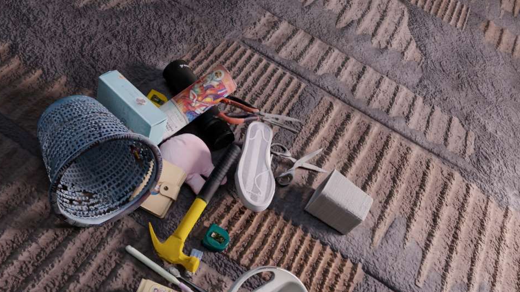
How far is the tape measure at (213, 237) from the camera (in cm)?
104.8
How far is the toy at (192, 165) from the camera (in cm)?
111.7
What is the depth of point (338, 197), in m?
1.100
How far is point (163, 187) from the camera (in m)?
1.050
